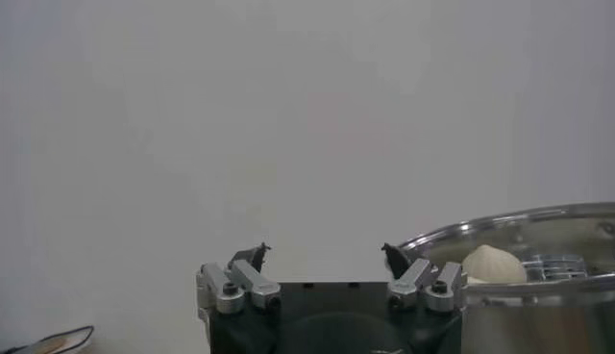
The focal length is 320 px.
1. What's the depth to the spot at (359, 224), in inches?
It's about 25.7 inches away.
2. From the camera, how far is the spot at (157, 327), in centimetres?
Roughly 64.4 centimetres from the viewpoint.
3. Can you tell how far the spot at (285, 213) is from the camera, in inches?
I'd say 25.6 inches.
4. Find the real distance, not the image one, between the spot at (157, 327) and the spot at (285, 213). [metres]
They're about 0.354 metres apart.
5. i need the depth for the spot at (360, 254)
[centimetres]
Depth: 65.2 centimetres.
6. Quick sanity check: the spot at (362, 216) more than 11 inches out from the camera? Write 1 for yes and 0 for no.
1
